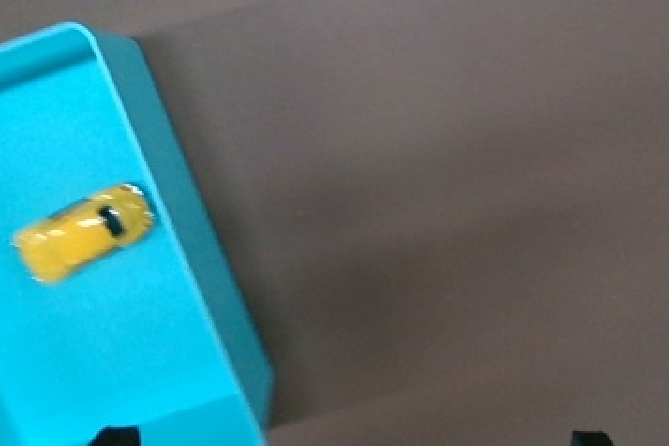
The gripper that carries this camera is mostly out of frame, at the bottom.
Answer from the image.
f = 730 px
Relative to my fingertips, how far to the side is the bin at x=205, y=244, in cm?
left by 13.8 centimeters
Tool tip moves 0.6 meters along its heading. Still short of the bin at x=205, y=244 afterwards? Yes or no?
no
